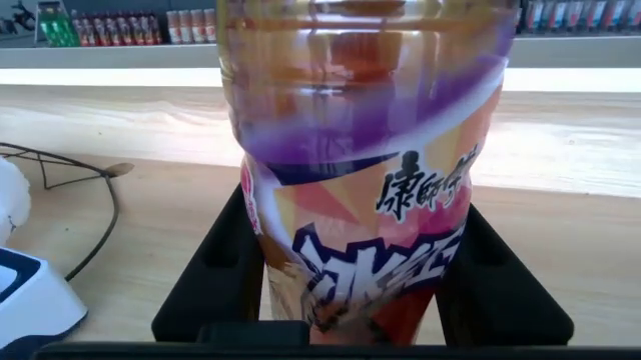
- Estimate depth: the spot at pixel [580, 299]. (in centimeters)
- Looks like 27.3 centimeters.
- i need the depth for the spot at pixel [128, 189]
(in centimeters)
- Roughly 46.6 centimeters.
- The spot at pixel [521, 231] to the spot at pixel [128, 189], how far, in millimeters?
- Approximately 498 millimeters.
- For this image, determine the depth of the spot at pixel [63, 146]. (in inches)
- It's roughly 23.0 inches from the lens.
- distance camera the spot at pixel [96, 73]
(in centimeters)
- About 34.3 centimeters.
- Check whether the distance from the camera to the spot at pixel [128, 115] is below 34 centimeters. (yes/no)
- No
